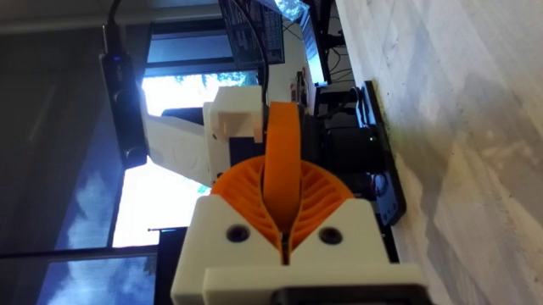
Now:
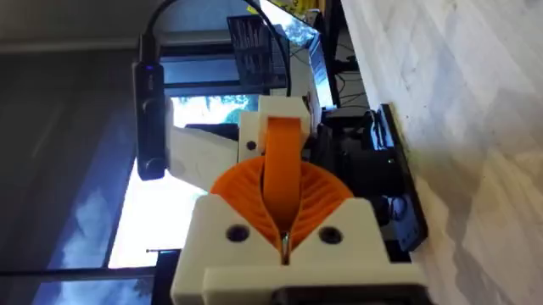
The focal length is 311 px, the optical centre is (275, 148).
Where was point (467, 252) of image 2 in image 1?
[438, 227]
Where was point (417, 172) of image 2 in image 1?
[396, 149]
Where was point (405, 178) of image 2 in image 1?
[386, 155]
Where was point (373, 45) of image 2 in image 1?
[358, 19]
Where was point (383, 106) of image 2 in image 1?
[367, 83]
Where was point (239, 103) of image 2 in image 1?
[236, 80]
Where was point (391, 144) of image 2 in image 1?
[373, 122]
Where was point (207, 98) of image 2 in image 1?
[203, 76]
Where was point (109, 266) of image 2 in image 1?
[114, 245]
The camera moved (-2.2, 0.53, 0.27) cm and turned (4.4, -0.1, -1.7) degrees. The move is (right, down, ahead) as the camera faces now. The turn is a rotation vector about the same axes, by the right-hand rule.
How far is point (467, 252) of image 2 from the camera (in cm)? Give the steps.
Match in image 1: (438, 227)
Lens distortion: small
With the camera's turn undone = (438, 227) rotated by (-4.4, 0.1, 1.7) degrees = (440, 258)
Disparity in x = 440 − 467 = -27 px
Pixels from centre = 440 − 275 = 165 px
Depth = (focal length × move right − pixels from centre × move ahead) / disparity = (311 × (-2.2) − 165 × 0.27) / (-27) = (-684.2 − 44.55) / (-27) = -728.75 / (-27) = 27.0 cm
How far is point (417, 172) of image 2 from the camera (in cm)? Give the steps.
Match in image 1: (396, 149)
Lens distortion: small
With the camera's turn undone = (396, 149) rotated by (-4.4, 0.1, 1.7) degrees = (397, 177)
Disparity in x = 397 − 417 = -20 px
Pixels from centre = 397 − 275 = 122 px
Depth = (focal length × move right − pixels from centre × move ahead) / disparity = (311 × (-2.2) − 122 × 0.27) / (-20) = (-684.2 − 32.94) / (-20) = -717.14 / (-20) = 35.9 cm
